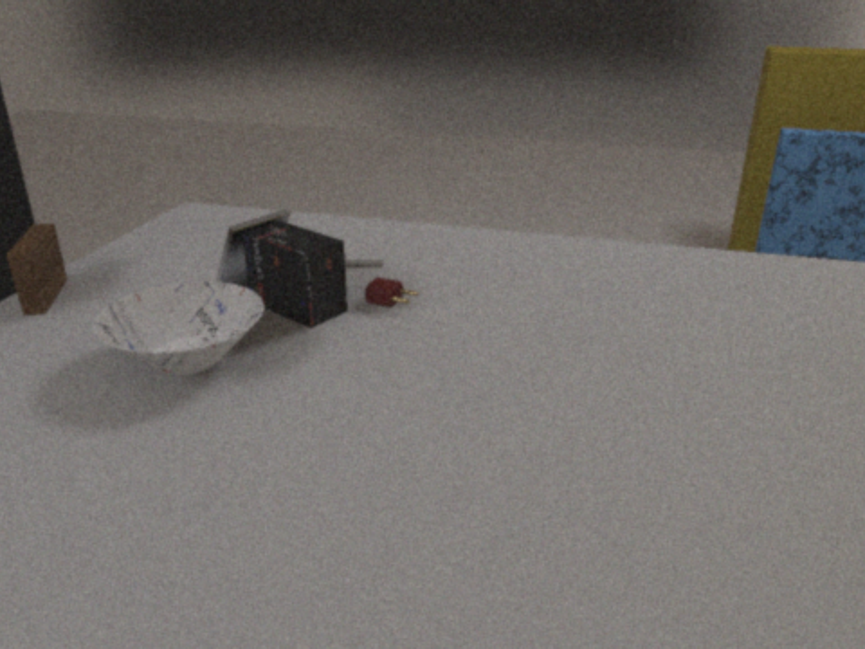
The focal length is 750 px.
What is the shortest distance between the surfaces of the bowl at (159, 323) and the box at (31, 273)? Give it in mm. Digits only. 114
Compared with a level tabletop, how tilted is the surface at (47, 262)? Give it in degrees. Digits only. 90
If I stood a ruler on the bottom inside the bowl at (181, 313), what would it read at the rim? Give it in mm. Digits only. 36
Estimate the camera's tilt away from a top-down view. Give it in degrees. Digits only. 63
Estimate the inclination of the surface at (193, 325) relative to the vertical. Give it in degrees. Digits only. 45
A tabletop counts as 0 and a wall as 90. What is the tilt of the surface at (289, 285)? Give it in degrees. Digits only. 90
